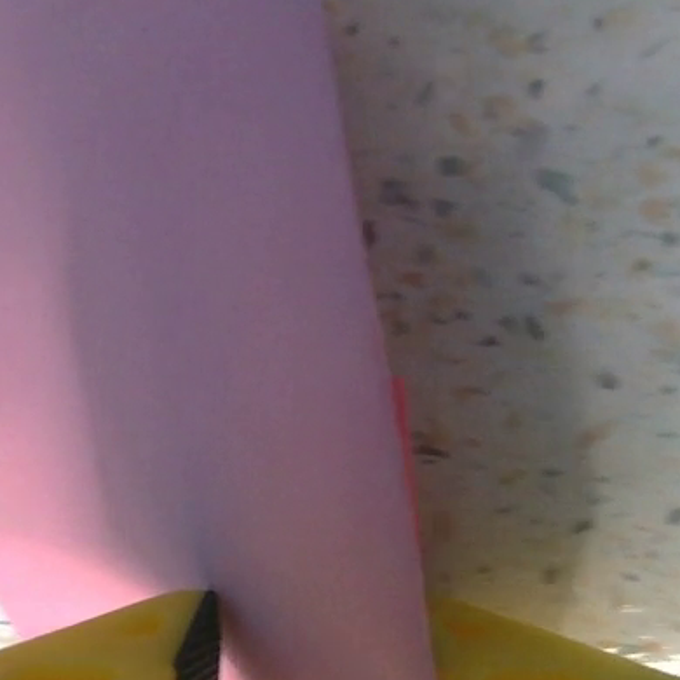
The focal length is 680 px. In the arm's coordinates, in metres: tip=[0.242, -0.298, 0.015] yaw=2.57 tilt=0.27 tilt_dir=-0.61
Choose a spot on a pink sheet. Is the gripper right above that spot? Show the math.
Pink sheet: pixel (51, 178)
Going straight down, the gripper lands at: (302, 623)
Offset right in the image ≈ -0.031 m
Offset up in the image ≈ 0.059 m
Image right, in the arm's axes = (cos(yaw), sin(yaw)) = (cos(2.57), sin(2.57)) = (-0.841, 0.541)
Image up, in the arm's axes = (-sin(yaw), cos(yaw)) = (-0.541, -0.841)
Move = offset right × image right + offset up × image up = -0.031 × (-0.841, 0.541) + 0.059 × (-0.541, -0.841) = (-0.006, -0.066) m
Goal = tip + move = (0.242, -0.298) + (-0.006, -0.066) = (0.236, -0.364) m
Distance to move = √((-0.006)² + (-0.066)²) = 0.066 m
Lined up (within 0.02 m)? 0.066 ≥ 0.02, so no
